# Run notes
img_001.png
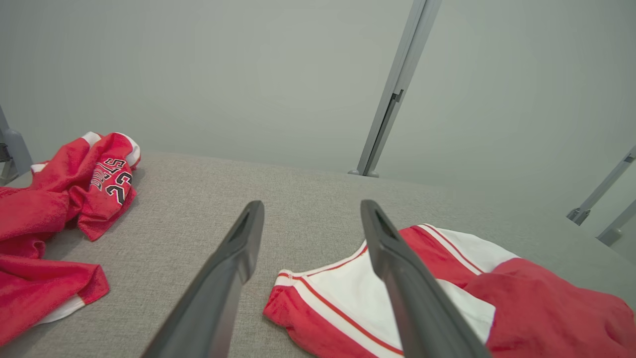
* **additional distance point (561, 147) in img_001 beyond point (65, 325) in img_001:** 0.637 m
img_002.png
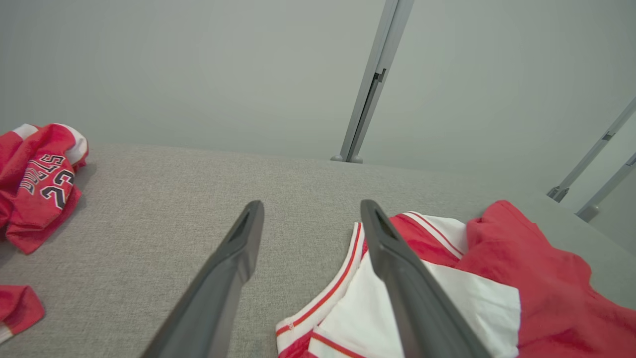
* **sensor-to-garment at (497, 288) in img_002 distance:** 0.189 m
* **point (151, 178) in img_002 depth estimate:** 0.298 m
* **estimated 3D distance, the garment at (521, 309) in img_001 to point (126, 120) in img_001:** 0.805 m
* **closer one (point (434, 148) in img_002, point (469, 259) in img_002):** point (469, 259) in img_002
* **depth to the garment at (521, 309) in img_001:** 0.183 m
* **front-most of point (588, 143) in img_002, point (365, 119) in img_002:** point (365, 119) in img_002
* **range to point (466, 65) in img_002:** 0.659 m
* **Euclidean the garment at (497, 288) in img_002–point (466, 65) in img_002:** 0.662 m
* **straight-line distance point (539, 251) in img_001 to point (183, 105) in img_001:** 0.783 m
